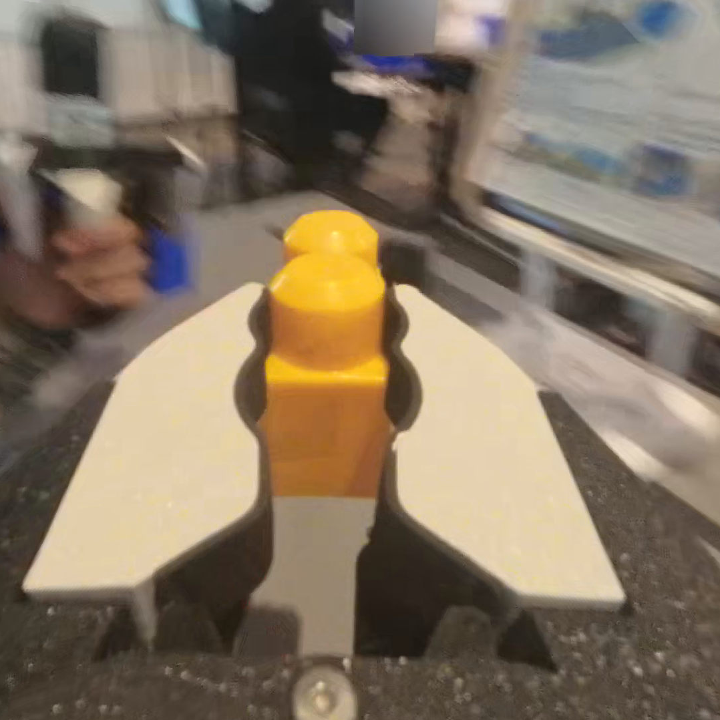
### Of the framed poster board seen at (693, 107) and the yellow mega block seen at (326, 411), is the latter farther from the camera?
no

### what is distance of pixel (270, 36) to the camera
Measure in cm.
230.8 centimetres

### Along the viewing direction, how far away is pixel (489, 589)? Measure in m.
0.066 metres

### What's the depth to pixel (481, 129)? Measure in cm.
52.1 centimetres

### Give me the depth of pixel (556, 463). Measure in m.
0.082 metres

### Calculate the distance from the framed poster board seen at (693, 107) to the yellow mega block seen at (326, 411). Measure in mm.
386 millimetres

